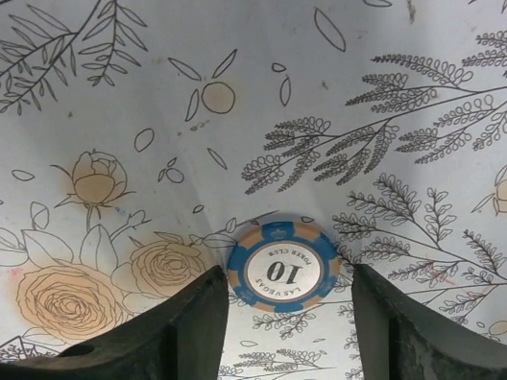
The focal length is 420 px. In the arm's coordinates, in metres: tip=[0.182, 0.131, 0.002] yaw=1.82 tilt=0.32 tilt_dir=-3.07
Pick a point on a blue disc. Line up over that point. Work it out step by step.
Blue disc: pixel (283, 259)
Going straight down, the gripper lands at: (289, 274)
Gap right in the image ≈ -0.002 m
Gap up in the image ≈ 0.008 m
Image right, in the arm's axes = (cos(yaw), sin(yaw)) = (cos(1.82), sin(1.82)) = (-0.247, 0.969)
Image up, in the arm's axes = (-sin(yaw), cos(yaw)) = (-0.969, -0.247)
Move = gap right · image right + gap up · image up = -0.002 · (-0.247, 0.969) + 0.008 · (-0.969, -0.247) = (-0.007, -0.004) m
Target = tip + move = (0.182, 0.131) + (-0.007, -0.004) = (0.175, 0.127) m
Distance to move = √((-0.007)² + (-0.004)²) = 0.008 m
Already lined up (within 0.02 m)? 0.008 < 0.02, so yes
